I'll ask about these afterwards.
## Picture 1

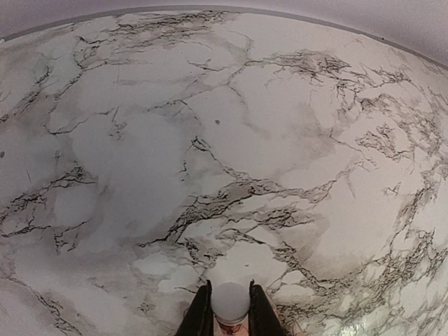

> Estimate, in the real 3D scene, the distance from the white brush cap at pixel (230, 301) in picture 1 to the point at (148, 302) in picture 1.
8.5 centimeters
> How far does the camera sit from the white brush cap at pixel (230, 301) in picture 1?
7.8 centimeters
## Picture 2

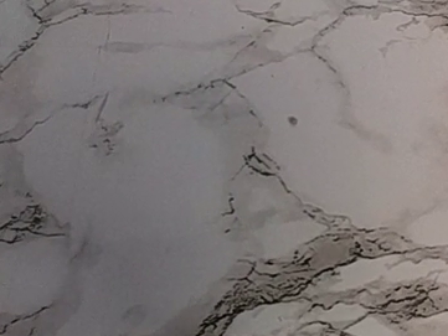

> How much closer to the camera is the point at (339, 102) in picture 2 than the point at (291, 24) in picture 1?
5.7 centimeters
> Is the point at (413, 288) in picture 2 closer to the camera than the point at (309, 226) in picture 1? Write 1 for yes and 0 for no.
1
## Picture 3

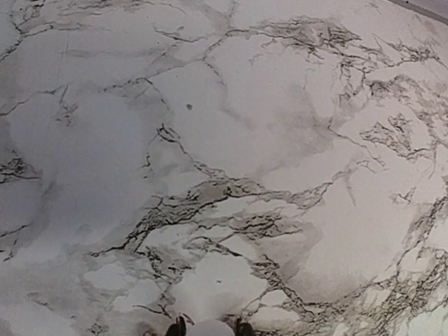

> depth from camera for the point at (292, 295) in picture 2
14.4 centimeters
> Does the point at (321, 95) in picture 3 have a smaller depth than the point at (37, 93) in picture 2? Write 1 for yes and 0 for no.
0
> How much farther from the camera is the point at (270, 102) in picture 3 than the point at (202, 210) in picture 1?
4.9 centimeters
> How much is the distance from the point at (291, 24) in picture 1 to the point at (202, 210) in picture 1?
22.3 centimeters
